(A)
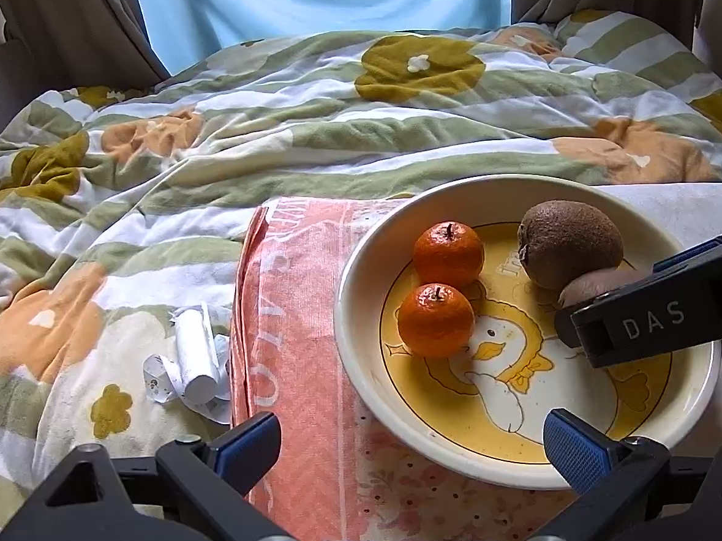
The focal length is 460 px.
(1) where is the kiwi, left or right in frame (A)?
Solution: Right.
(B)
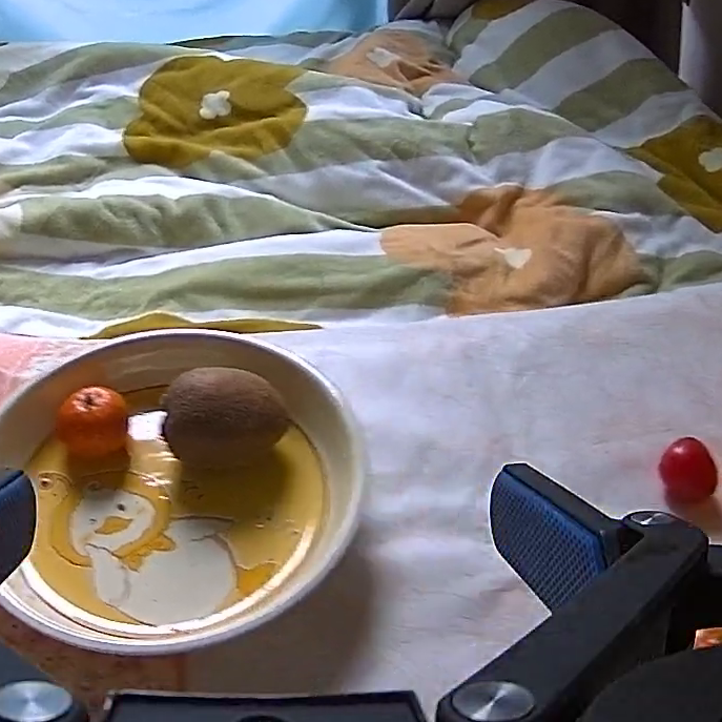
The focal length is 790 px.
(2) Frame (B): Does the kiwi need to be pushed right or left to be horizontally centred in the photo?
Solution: Right.
